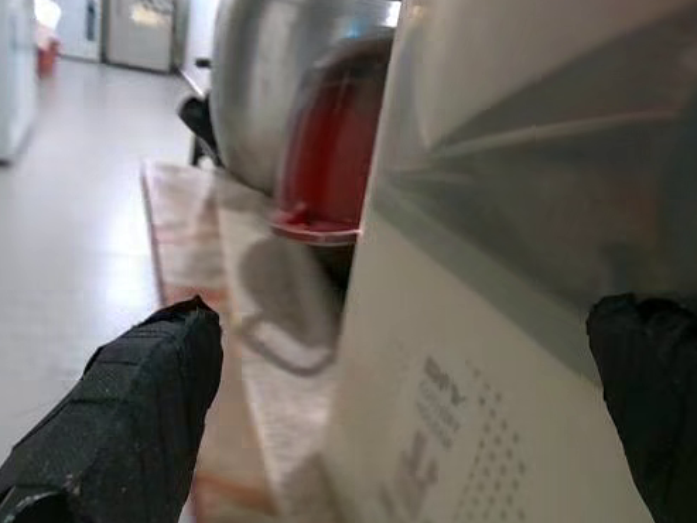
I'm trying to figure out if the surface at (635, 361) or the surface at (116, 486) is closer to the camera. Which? surface at (116, 486)
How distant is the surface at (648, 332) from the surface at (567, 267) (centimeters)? 4.4
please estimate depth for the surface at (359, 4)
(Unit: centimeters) 58.3
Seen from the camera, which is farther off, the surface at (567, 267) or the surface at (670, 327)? surface at (567, 267)
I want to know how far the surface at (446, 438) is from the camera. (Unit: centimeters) 16.6
